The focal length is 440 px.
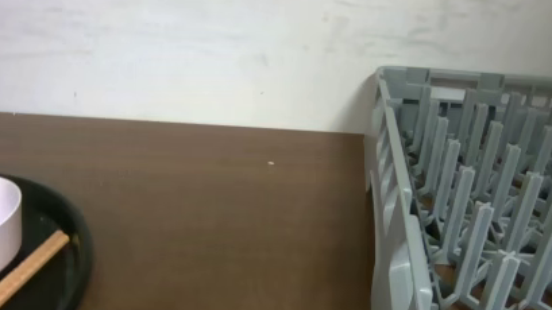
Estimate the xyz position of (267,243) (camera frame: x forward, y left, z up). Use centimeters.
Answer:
(39.9, 0.7, -8.1)

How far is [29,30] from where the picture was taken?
610 mm

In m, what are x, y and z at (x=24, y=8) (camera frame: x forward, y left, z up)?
(0.598, 0.318, 0.186)

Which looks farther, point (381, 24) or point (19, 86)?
point (19, 86)

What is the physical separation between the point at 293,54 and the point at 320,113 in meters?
0.090

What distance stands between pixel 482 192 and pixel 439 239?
0.420 feet

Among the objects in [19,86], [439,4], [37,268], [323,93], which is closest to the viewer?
[37,268]

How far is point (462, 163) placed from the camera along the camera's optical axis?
531mm

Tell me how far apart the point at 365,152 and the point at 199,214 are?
23.6cm

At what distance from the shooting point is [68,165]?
0.529 metres

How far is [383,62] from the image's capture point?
57.5 cm

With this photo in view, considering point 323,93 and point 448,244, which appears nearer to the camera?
point 448,244

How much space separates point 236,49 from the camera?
58.9 centimetres

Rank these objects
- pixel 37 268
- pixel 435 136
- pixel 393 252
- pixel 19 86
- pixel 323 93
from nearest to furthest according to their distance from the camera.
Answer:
1. pixel 393 252
2. pixel 37 268
3. pixel 435 136
4. pixel 323 93
5. pixel 19 86

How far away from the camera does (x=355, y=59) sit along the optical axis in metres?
0.577

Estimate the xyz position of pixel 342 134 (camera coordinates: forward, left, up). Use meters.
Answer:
(0.619, -0.095, 0.029)

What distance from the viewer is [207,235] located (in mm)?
410

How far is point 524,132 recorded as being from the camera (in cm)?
53.5

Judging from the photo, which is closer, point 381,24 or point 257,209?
point 257,209

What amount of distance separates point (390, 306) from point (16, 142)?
20.75 inches

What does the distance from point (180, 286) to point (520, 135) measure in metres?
0.452

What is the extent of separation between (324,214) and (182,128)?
278 mm

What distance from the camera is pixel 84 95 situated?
0.642 m
